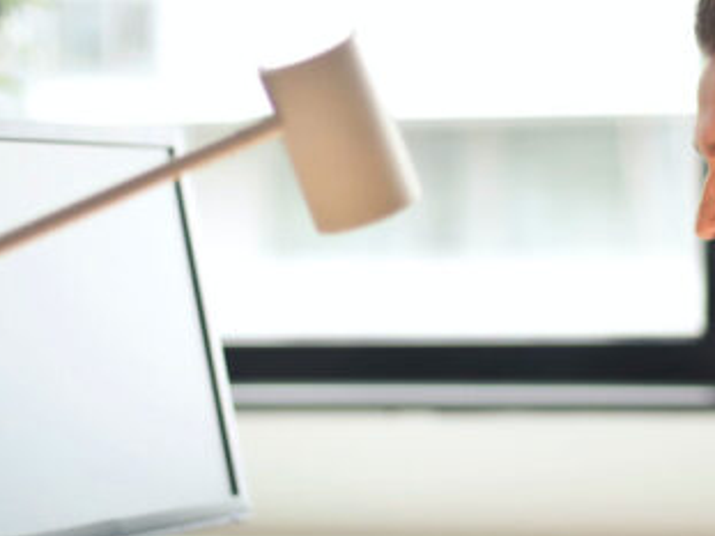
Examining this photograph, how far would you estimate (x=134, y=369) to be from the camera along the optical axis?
162cm

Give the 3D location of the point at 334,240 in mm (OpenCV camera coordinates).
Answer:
(-37, -45, 2973)

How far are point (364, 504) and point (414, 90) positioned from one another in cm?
67

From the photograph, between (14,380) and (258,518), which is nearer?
(14,380)

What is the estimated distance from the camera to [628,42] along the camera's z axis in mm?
2836

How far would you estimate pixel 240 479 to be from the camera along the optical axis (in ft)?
5.67

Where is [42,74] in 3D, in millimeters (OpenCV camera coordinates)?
(-515, -316, 3014)

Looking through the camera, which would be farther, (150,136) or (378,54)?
(378,54)

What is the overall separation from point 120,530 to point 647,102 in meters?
1.50

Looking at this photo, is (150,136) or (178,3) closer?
(150,136)

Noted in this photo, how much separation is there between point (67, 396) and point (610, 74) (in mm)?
1512

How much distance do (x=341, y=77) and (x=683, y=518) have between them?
67.4 inches

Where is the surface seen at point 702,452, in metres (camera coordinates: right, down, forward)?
(0.51, 0.27, 2.63)

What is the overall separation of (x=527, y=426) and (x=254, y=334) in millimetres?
519

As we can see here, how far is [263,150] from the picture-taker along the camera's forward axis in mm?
2928

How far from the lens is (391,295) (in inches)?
115

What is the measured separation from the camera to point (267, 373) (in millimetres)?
2919

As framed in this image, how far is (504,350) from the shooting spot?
2841 mm

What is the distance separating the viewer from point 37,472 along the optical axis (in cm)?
151

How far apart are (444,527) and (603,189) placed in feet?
1.93

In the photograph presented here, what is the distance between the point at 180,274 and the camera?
5.61ft
